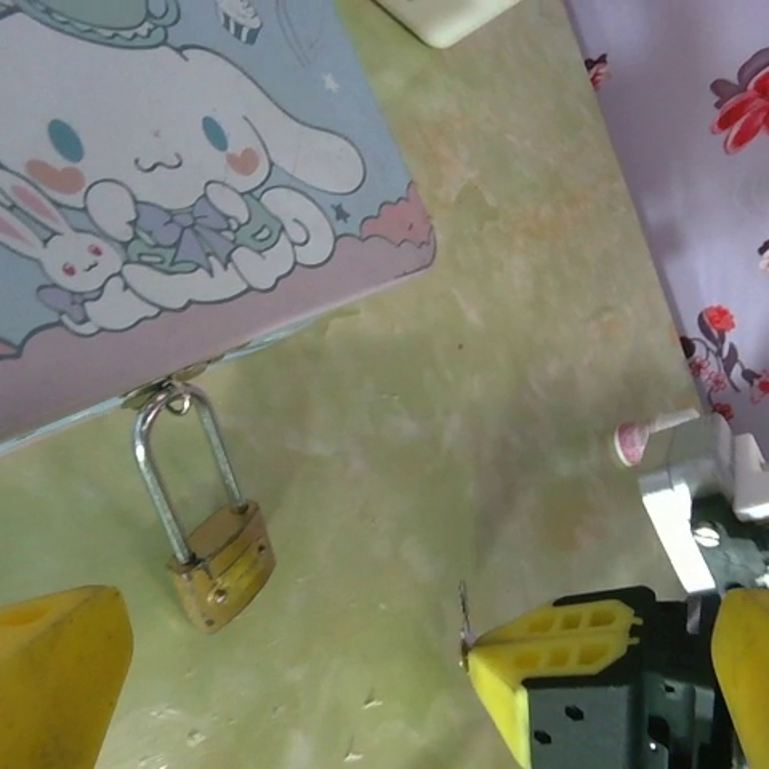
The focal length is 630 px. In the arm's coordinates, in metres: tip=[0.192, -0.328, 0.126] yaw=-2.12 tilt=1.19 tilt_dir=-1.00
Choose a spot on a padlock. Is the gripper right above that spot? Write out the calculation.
Padlock: pixel (223, 564)
Spot straight below the gripper: (106, 626)
Offset right in the picture ≈ 0.019 m
Offset up in the picture ≈ 0.016 m
Picture right, in the arm's axes = (cos(yaw), sin(yaw)) = (cos(-2.12), sin(-2.12)) = (-0.522, -0.853)
Picture up, in the arm's axes = (-sin(yaw), cos(yaw)) = (0.853, -0.522)
Move = offset right * picture right + offset up * picture up = 0.019 * (-0.522, -0.853) + 0.016 * (0.853, -0.522) = (0.004, -0.025) m
New position = tip + move = (0.192, -0.328) + (0.004, -0.025) = (0.196, -0.353) m
Length of the move = sqrt(0.004^2 + (-0.025)^2) = 0.025 m
Lined up (within 0.02 m)? 0.025 >= 0.02, so no
